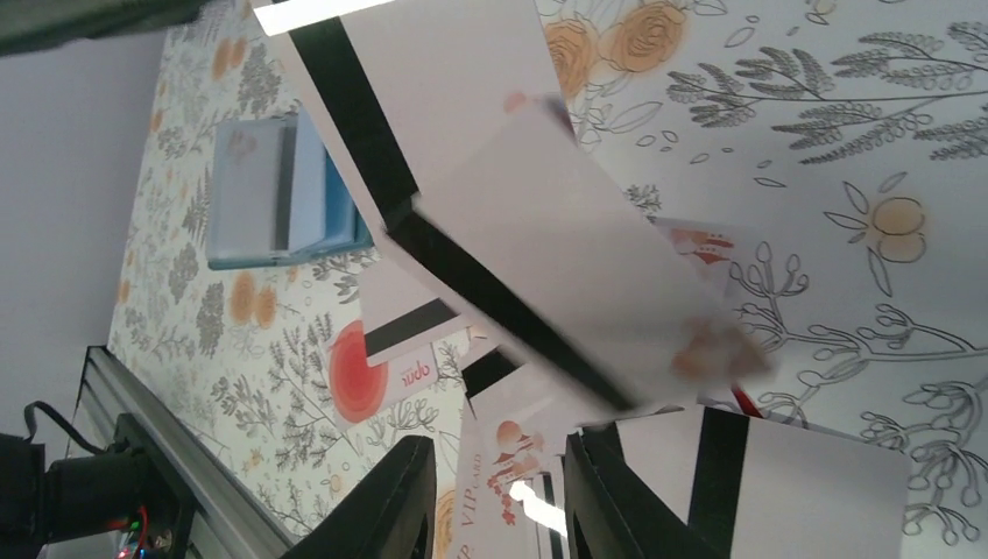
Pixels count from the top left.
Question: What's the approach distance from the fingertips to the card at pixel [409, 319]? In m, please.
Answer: 0.144 m

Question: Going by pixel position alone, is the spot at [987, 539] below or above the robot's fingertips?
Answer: below

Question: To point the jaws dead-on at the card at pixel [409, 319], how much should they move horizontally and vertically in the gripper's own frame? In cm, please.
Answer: left: 4.9 cm, then down: 5.1 cm

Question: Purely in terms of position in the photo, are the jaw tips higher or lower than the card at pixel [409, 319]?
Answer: lower

